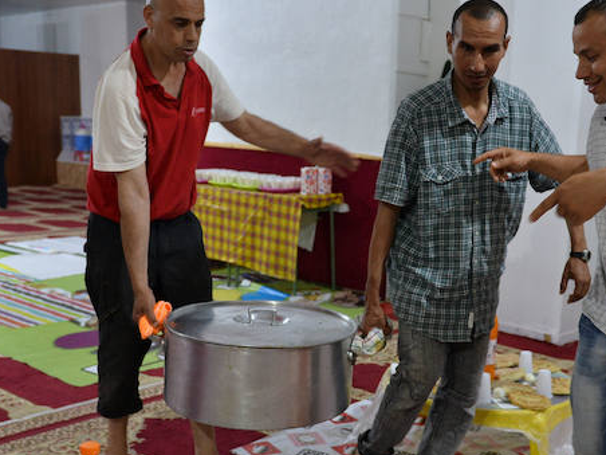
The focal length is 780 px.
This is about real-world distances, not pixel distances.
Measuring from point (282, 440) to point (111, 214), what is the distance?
49.6 inches

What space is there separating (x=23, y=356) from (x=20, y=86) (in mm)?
10288

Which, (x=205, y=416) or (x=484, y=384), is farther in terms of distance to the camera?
(x=484, y=384)

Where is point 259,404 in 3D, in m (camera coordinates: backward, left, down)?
(-1.47, 0.08, 0.34)

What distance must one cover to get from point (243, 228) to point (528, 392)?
11.3 feet

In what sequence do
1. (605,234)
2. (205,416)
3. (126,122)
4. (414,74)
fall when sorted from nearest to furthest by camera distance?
(205,416) → (605,234) → (126,122) → (414,74)

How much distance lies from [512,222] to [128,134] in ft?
3.68

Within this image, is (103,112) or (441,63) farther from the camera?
(441,63)

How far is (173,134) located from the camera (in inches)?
92.5

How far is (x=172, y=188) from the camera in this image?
2.41 meters

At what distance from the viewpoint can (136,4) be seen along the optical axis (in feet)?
42.2

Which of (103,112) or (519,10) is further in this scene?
(519,10)

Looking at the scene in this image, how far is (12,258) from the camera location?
275 inches

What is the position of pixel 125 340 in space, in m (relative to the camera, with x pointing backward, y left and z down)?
(-2.50, 0.57, 0.36)

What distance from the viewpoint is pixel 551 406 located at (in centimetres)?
277

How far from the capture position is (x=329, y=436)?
3.18 metres

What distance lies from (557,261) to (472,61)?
2896mm

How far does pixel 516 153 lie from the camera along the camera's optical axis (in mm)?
1836

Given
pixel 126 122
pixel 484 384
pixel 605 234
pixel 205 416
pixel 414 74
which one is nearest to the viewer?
pixel 205 416

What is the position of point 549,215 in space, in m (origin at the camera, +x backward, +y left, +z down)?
(-4.73, -1.51, -0.07)

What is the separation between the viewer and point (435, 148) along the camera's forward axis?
218cm

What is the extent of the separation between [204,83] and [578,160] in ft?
3.79

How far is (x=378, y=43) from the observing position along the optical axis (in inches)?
219
